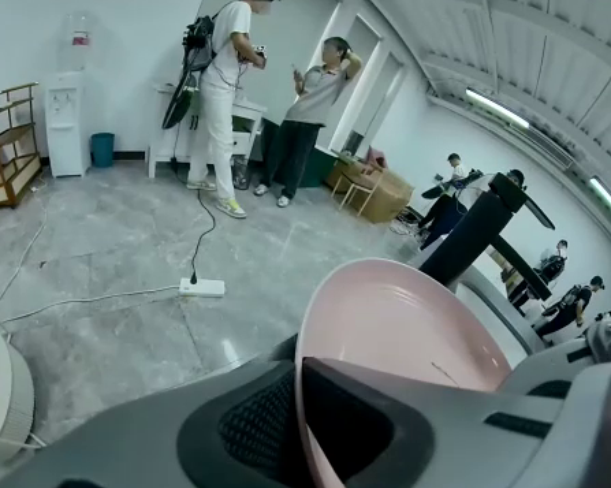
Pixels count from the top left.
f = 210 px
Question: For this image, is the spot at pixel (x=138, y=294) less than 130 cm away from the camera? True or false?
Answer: true

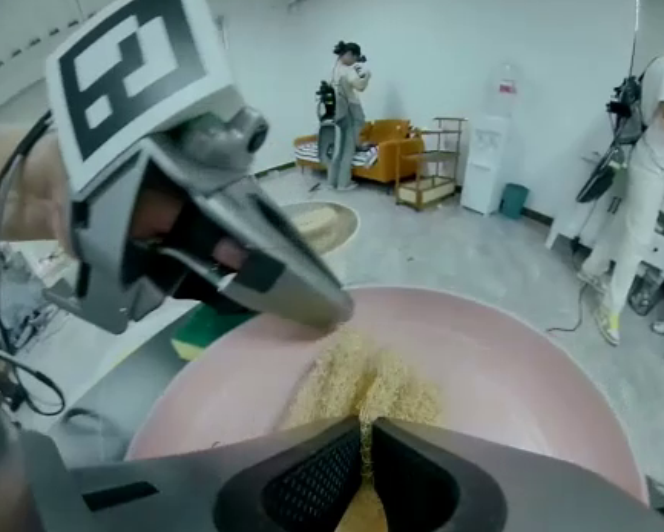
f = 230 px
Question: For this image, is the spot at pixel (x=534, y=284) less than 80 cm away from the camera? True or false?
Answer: false

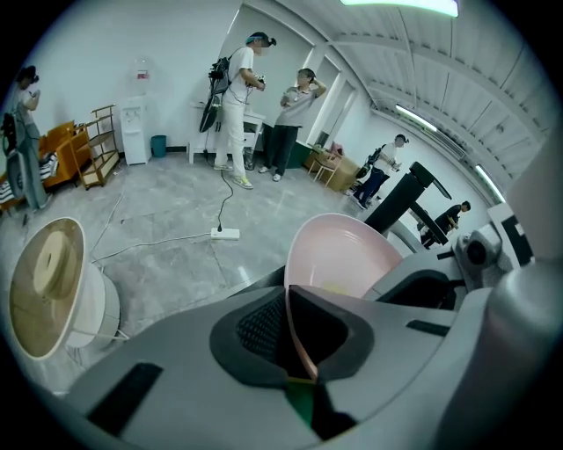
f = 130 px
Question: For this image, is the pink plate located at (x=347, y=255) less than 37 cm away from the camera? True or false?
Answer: true

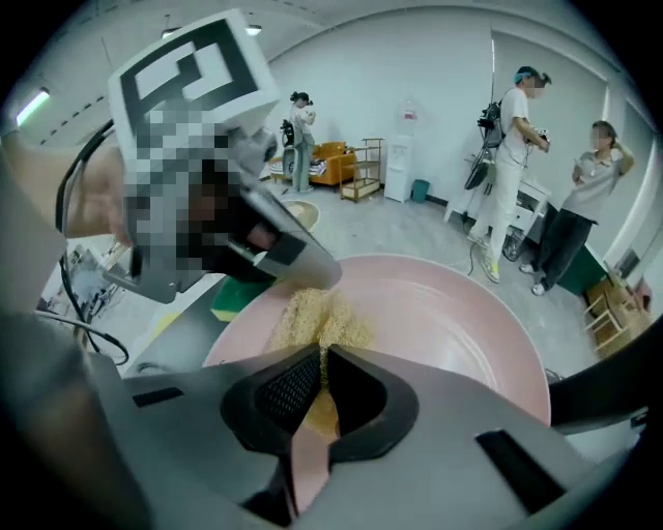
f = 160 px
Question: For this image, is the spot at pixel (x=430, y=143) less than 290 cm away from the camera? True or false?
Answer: true

